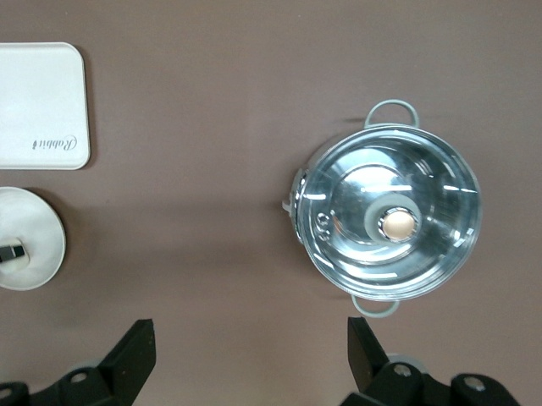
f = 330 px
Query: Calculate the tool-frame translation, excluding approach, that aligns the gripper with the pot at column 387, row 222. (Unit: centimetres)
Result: Right: 15.2 centimeters; up: 1.0 centimeters
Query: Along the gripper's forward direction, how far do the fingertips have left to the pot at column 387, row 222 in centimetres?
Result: 23.5 centimeters
